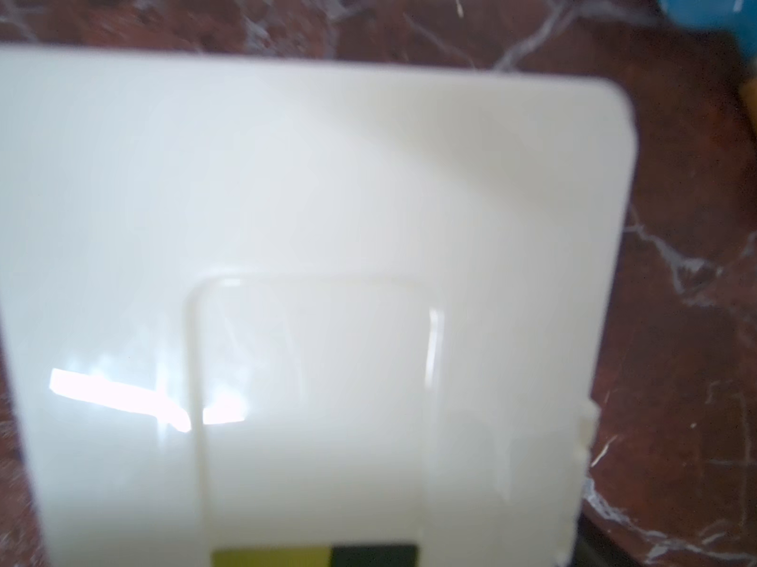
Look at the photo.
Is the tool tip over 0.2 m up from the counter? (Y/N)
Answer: N
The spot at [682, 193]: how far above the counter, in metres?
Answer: 0.00
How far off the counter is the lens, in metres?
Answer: 0.18
